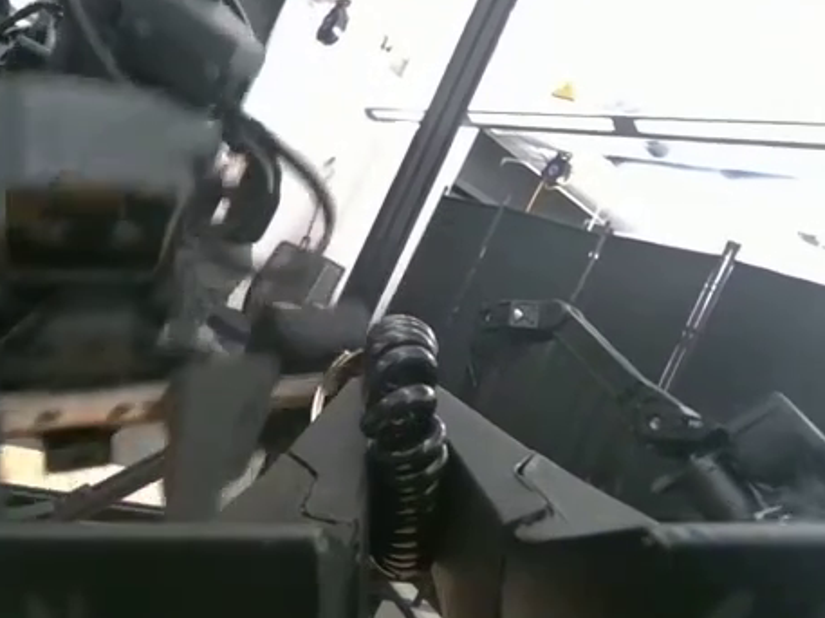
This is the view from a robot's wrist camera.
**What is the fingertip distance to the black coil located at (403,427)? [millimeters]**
29 mm

